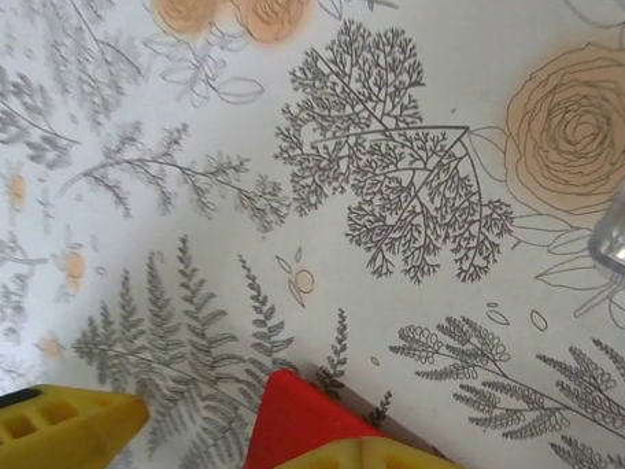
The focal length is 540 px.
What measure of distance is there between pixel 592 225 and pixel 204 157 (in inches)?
5.10

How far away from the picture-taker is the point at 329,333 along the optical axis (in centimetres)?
16.4

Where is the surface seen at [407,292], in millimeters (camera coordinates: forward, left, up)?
(149, -27, -16)

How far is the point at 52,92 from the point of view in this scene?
0.250 m

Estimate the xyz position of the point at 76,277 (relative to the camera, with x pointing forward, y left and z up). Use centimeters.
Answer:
(24.3, 10.4, -1.9)

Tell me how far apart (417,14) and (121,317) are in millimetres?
163

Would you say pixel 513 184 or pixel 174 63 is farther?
pixel 174 63

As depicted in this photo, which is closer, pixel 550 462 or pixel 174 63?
pixel 550 462

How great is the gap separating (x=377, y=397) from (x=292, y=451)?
32 millimetres

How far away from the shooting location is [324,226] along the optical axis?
0.165 m

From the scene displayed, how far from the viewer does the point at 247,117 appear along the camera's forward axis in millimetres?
183

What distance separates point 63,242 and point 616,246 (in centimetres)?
22.3

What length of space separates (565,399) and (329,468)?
74 millimetres

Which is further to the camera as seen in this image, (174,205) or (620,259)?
(174,205)

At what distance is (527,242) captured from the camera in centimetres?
12.9

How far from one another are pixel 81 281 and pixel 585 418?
0.206 m

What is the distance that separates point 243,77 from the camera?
0.184 m

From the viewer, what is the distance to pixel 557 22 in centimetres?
12.5

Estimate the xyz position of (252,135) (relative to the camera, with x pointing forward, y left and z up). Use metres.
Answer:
(0.181, 0.019, 0.033)

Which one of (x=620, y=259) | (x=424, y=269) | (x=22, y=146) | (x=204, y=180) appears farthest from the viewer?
(x=22, y=146)

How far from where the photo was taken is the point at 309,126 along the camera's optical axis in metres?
0.168

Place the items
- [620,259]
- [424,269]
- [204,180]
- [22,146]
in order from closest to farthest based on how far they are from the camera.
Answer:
1. [620,259]
2. [424,269]
3. [204,180]
4. [22,146]

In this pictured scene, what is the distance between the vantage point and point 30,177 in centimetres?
26.3
